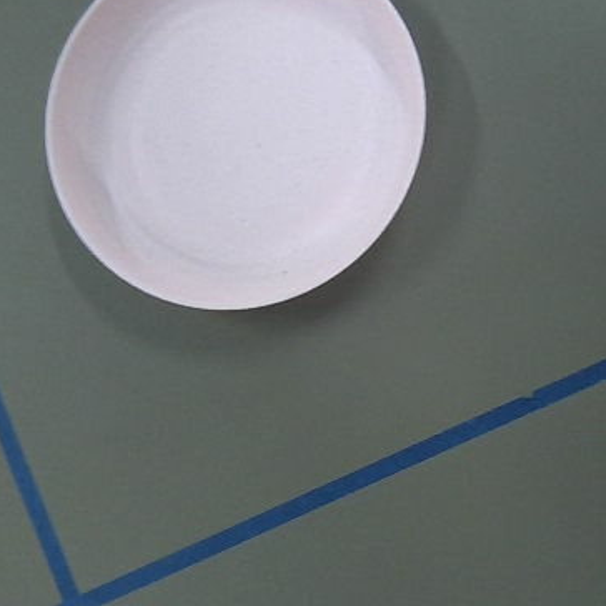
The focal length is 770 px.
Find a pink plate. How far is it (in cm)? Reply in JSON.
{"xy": [237, 110], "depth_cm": 42.3}
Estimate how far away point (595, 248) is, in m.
0.41
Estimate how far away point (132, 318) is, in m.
0.42
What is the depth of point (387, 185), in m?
0.41
